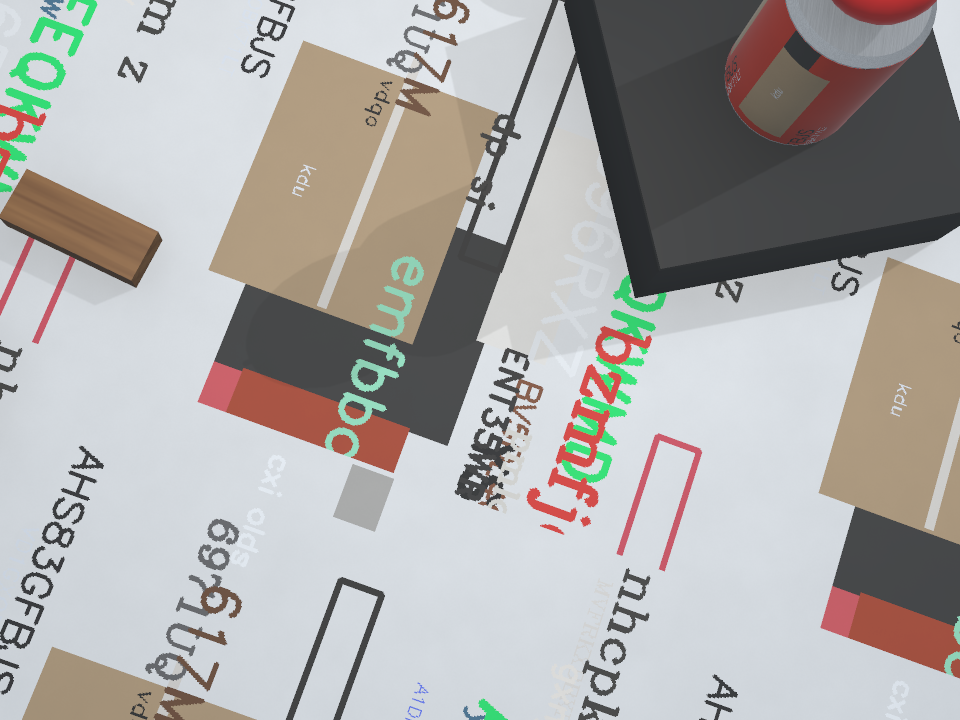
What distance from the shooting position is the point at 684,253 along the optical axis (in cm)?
69.3

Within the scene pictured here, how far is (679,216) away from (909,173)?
0.434 feet

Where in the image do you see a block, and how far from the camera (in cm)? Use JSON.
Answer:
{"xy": [81, 228], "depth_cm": 71.1}

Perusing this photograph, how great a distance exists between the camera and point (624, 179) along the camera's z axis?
0.723 m

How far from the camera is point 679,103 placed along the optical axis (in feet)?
2.326

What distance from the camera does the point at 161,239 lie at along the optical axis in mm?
728

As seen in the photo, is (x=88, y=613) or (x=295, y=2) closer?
(x=88, y=613)

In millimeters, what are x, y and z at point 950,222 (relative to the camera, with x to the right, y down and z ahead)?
(264, -77, 730)

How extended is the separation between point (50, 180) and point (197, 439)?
16.4 cm

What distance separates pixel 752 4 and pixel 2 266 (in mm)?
441

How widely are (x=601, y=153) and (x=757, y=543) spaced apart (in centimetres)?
24.1

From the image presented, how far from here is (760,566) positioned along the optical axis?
0.728 m

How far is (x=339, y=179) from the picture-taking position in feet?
2.453

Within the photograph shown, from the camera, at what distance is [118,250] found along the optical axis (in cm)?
71.1

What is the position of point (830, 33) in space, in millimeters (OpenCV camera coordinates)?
(163, -151, 604)

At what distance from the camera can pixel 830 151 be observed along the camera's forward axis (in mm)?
712

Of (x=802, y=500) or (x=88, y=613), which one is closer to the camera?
(x=88, y=613)
